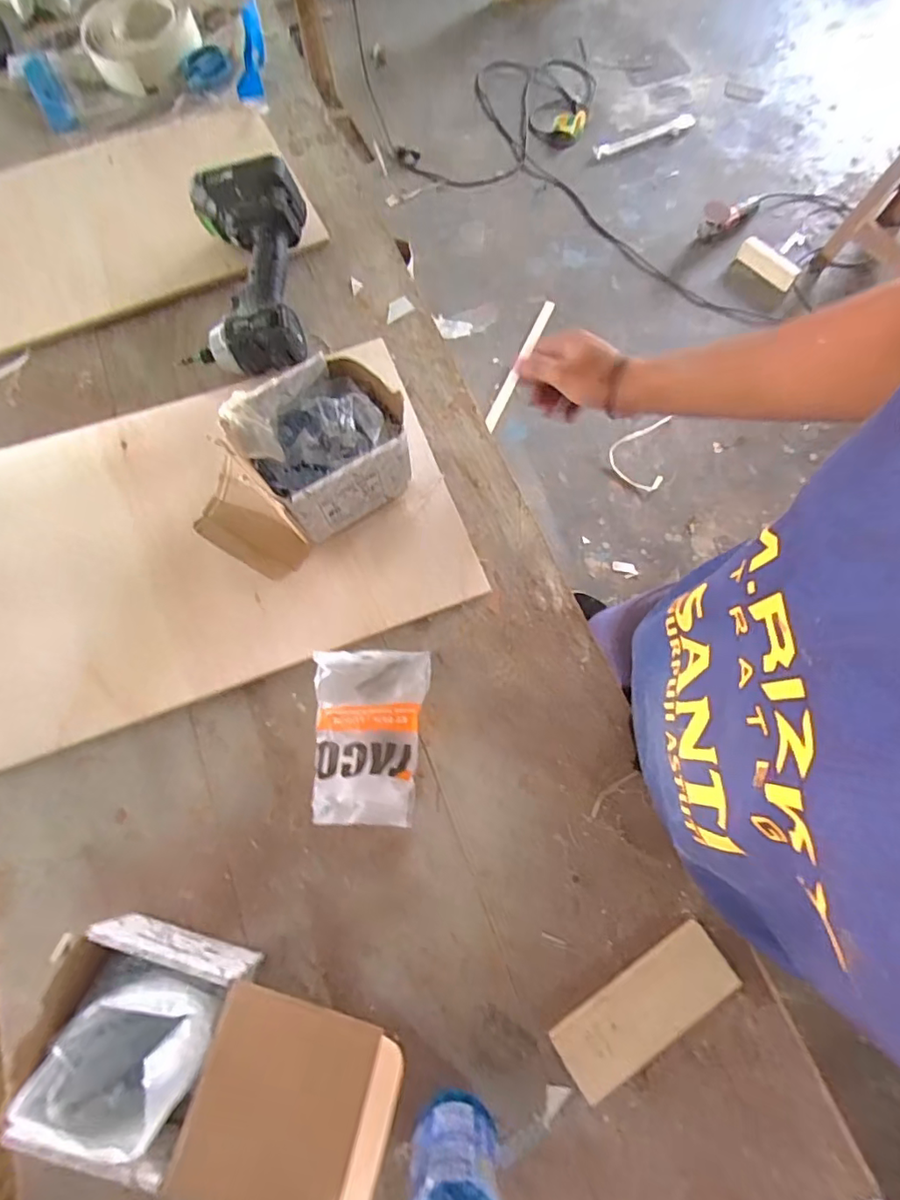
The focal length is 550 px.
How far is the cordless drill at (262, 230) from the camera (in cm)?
64.1
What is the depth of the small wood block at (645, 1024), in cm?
43.8
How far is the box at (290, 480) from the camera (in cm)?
55.8
